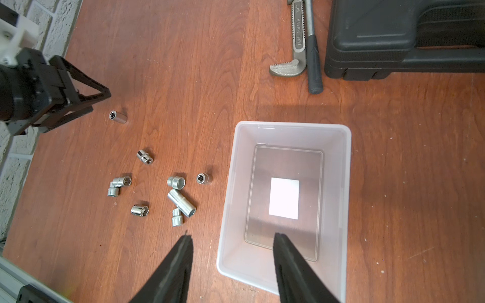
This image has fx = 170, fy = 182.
| the white square est. width | 37mm |
| nearer of the white square and the longest socket | The white square |
| straight-line distance the black grip at (314, 59) to the longest socket at (181, 199) | 273mm |
